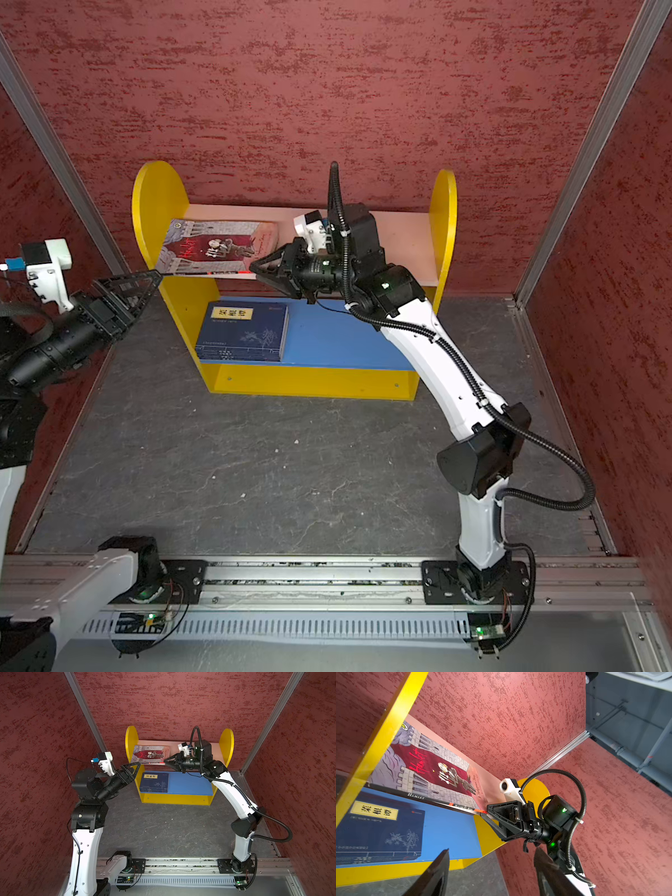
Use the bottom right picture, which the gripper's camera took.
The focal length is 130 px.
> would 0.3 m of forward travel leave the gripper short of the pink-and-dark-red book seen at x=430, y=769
No.
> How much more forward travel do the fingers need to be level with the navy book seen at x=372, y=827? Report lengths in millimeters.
About 169 mm.
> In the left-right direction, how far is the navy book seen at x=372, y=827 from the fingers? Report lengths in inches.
11.3 in to the left.
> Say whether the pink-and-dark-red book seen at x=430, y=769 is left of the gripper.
Yes.
